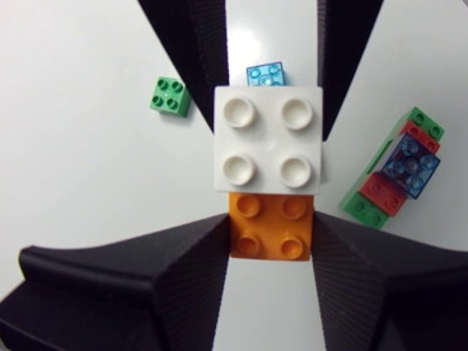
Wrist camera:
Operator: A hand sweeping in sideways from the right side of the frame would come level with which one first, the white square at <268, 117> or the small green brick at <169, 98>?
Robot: the white square
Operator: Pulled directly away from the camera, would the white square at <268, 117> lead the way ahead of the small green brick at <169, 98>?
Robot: no
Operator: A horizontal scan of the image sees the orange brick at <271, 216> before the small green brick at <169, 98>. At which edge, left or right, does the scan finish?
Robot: left
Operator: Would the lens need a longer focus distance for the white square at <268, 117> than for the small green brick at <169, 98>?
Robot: no
